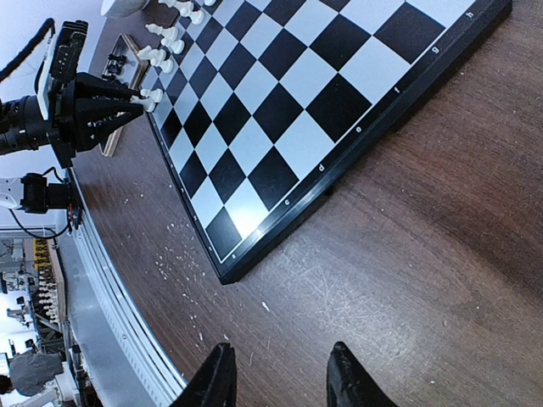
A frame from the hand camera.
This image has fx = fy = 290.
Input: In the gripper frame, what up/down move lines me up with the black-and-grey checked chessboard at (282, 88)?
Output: 83mm up
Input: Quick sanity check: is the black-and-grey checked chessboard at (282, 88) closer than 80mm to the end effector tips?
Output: no
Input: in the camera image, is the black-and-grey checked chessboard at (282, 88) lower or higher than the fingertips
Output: higher
